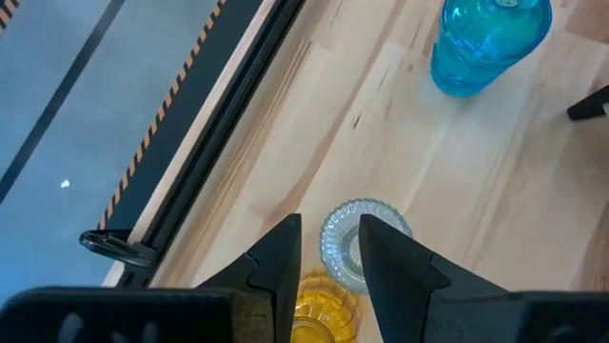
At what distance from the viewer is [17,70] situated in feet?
4.959

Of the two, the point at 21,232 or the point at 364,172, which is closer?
the point at 364,172

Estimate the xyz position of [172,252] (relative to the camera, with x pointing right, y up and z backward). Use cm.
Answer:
(-13.1, -7.6, -30.0)

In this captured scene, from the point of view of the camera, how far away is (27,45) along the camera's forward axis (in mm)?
1530

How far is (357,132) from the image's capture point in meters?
0.292

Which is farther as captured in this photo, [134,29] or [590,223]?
[134,29]

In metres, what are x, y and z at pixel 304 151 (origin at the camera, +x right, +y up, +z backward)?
(-0.002, 0.022, -0.297)

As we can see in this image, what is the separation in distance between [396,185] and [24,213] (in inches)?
68.29

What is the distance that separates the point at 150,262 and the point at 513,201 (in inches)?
12.78

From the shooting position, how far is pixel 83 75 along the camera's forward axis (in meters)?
1.444

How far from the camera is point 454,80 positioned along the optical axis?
258mm

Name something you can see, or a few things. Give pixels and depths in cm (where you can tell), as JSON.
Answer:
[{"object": "amber vase", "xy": [317, 303], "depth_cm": 18.4}, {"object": "clear vase", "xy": [354, 240]}]

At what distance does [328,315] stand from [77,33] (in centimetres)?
190.2

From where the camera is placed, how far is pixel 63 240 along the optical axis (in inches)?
51.56

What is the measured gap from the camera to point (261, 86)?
12.44 inches

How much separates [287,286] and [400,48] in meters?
0.288

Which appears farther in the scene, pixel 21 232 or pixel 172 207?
pixel 21 232

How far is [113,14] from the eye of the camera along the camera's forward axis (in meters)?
1.480
